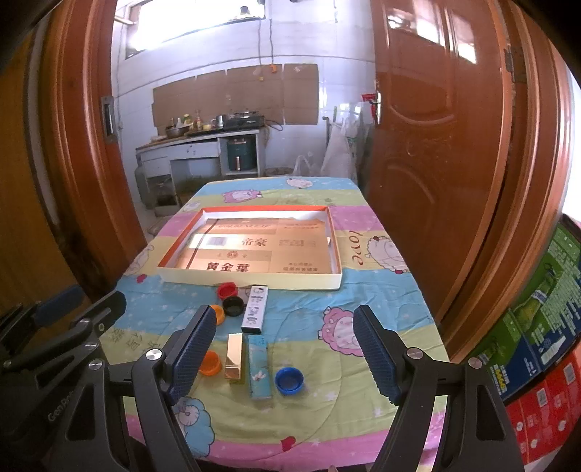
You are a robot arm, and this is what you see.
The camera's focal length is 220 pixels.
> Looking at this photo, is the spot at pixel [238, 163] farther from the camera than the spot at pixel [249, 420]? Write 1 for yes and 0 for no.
1
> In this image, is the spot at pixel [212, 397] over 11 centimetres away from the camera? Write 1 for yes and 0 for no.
1
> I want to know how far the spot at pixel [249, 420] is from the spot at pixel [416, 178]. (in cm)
83.6
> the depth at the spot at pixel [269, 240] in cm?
43.0
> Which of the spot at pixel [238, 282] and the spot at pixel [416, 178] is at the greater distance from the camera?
spot at pixel [416, 178]
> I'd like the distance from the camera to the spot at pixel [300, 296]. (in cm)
31.5
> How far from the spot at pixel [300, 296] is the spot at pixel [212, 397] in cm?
18.2
